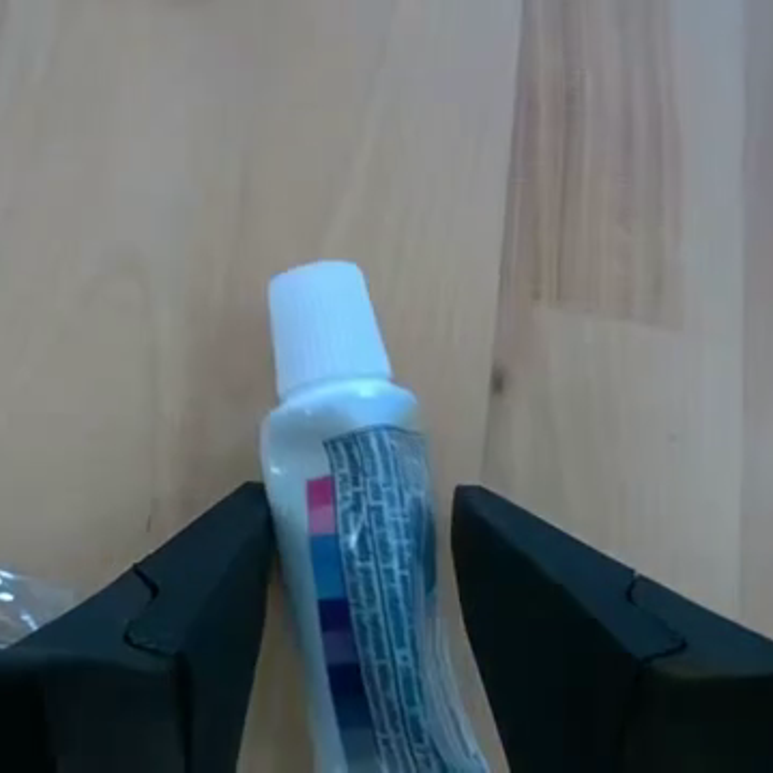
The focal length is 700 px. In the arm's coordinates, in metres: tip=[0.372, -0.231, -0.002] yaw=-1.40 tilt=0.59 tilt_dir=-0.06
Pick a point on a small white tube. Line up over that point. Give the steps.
Small white tube: pixel (342, 443)
Spot straight below the gripper: (358, 514)
Offset right in the image ≈ -0.006 m
Offset up in the image ≈ 0.008 m
Image right, in the arm's axes = (cos(yaw), sin(yaw)) = (cos(-1.40), sin(-1.40)) = (0.170, -0.985)
Image up, in the arm's axes = (-sin(yaw), cos(yaw)) = (0.985, 0.170)
Move = offset right · image right + offset up · image up = -0.006 · (0.170, -0.985) + 0.008 · (0.985, 0.170) = (0.007, 0.007) m
Target = tip + move = (0.372, -0.231) + (0.007, 0.007) = (0.379, -0.224) m
Length of the move = √(0.007² + 0.007²) = 0.010 m
Lined up already (within 0.02 m)? 0.010 < 0.02, so yes
